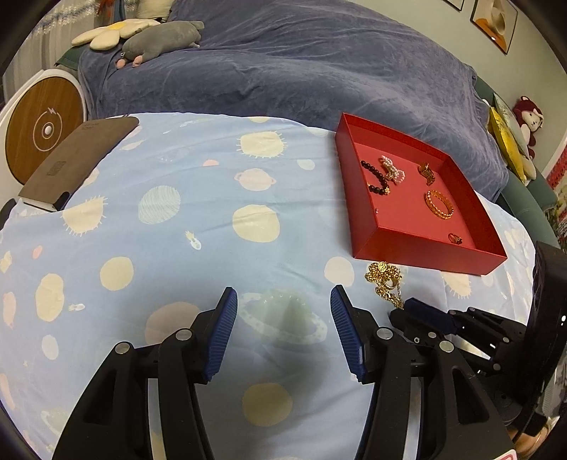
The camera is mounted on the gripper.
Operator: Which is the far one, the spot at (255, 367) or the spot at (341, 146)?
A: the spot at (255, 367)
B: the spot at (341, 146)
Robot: B
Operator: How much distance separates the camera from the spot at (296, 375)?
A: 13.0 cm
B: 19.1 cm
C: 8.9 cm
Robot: A
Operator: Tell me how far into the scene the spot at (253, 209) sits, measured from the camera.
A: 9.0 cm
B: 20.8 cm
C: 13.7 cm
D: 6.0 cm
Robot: B
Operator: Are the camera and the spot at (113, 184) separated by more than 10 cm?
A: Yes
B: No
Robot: A
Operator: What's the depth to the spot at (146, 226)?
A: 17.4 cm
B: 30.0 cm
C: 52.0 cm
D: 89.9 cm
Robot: A
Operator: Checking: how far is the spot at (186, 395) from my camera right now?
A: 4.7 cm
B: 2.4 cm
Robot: A
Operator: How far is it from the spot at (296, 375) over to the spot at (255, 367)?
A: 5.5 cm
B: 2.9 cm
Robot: B
